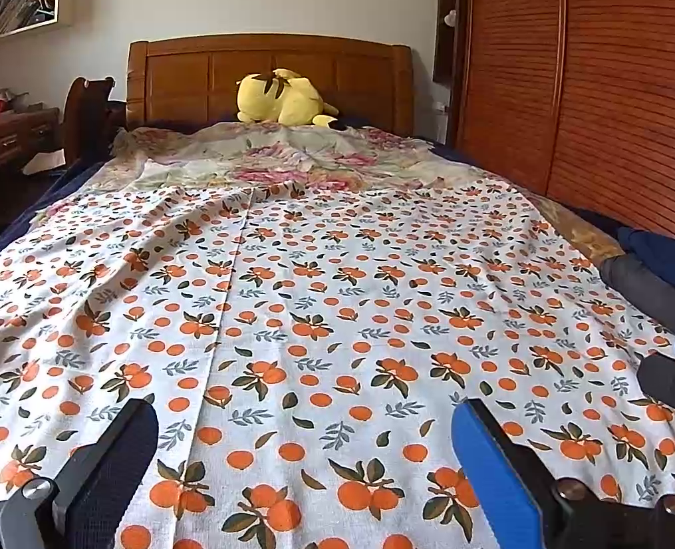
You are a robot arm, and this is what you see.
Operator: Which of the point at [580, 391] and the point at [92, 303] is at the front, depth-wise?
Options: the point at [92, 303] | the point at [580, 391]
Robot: the point at [580, 391]
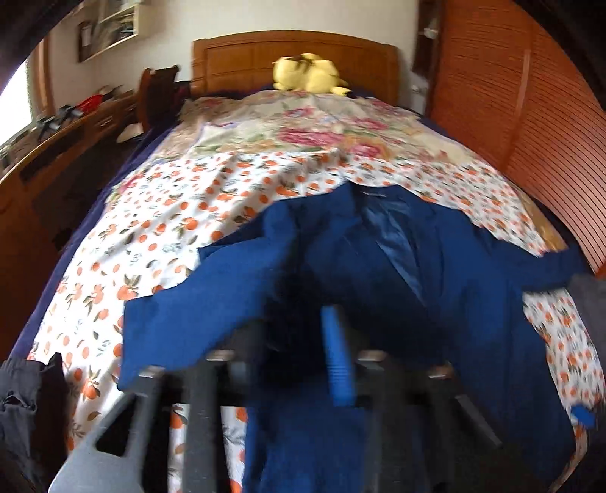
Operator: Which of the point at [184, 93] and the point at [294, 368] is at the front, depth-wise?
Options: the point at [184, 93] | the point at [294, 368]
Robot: the point at [294, 368]
